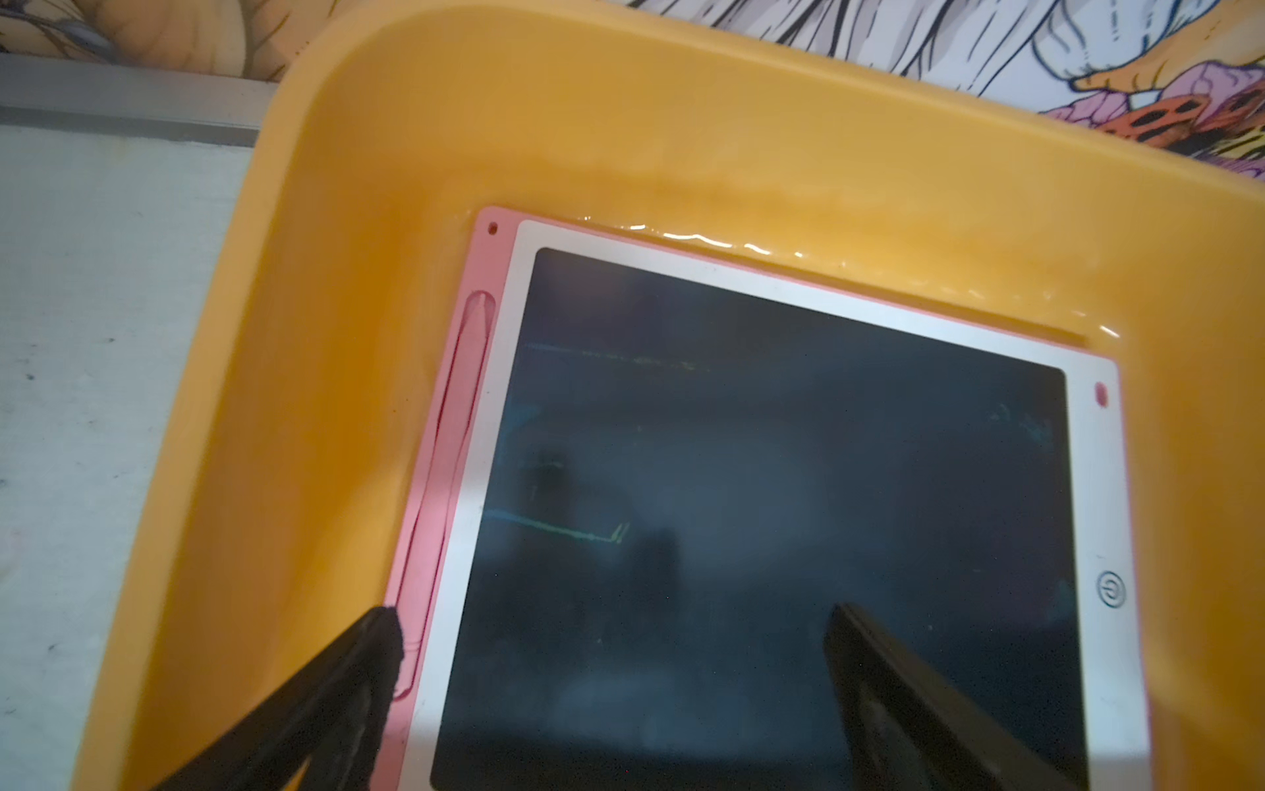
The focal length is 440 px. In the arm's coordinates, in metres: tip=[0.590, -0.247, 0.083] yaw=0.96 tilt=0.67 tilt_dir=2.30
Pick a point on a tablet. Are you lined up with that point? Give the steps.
Tablet: pixel (787, 479)
Going straight down, the gripper lands at: (591, 575)
Gap right in the picture ≈ 0.073 m
Gap up in the picture ≈ 0.029 m
Picture right, in the arm's axes = (cos(yaw), sin(yaw)) = (cos(0.96), sin(0.96)) = (0.574, 0.819)
Picture up, in the arm's axes = (-sin(yaw), cos(yaw)) = (-0.819, 0.574)
Move = gap right × picture right + gap up × picture up = 0.073 × (0.574, 0.819) + 0.029 × (-0.819, 0.574) = (0.018, 0.076) m
New position = tip + move = (0.590, -0.247) + (0.018, 0.076) = (0.608, -0.171) m
Distance to move = √(0.018² + 0.076²) = 0.078 m
Lined up (within 0.02 m)? 0.078 ≥ 0.02, so no
